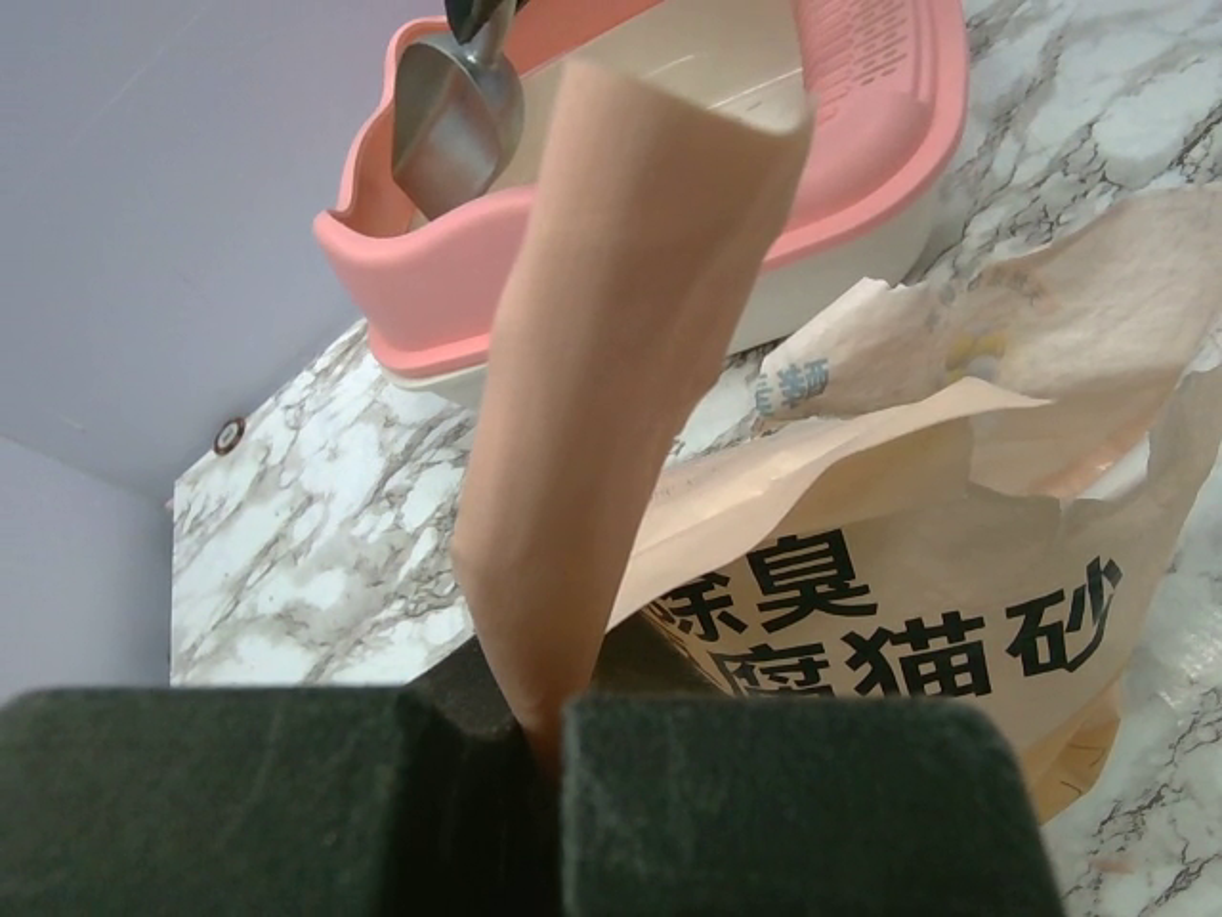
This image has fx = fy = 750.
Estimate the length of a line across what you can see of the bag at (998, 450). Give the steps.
Actual size ≈ 9.6 cm
Opposite edges: (768, 359), (1182, 523)
Size in the image = sqrt((1182 - 768)^2 + (523 - 359)^2) = 445 px
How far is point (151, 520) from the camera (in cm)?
72.2
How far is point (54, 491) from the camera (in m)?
0.650
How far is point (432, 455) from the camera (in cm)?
53.6
